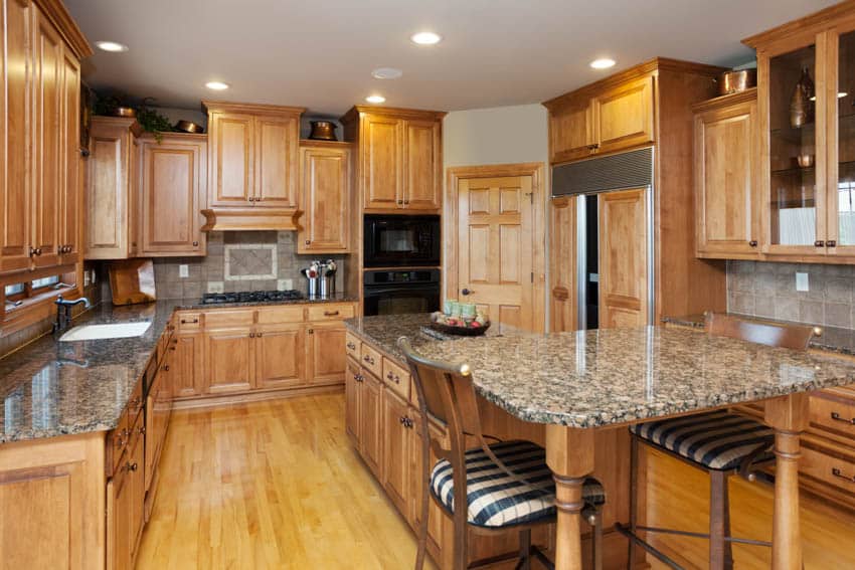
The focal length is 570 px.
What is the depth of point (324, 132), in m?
5.16
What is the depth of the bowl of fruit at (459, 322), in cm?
267.8
